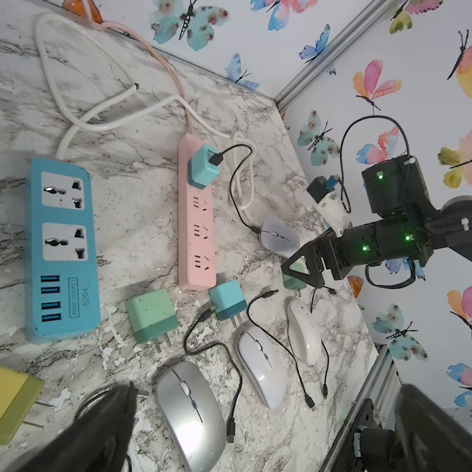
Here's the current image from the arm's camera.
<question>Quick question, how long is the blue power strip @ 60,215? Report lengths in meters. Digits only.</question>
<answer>0.159</answer>
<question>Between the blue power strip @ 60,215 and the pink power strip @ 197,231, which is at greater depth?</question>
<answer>pink power strip</answer>
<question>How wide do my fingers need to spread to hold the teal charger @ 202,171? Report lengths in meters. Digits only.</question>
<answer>0.045</answer>
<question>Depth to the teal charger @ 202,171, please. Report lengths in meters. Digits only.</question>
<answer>0.362</answer>
